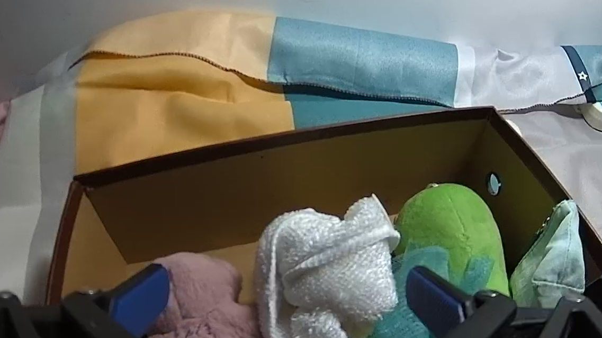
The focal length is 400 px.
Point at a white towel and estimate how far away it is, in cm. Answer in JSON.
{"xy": [325, 281], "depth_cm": 17.9}
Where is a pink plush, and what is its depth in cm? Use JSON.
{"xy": [210, 334], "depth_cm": 18.8}
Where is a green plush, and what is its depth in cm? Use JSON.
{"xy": [448, 215], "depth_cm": 25.8}
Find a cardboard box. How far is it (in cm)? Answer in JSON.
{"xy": [213, 200], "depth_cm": 28.7}
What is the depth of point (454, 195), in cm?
26.7
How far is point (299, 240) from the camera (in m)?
0.195
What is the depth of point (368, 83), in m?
0.446
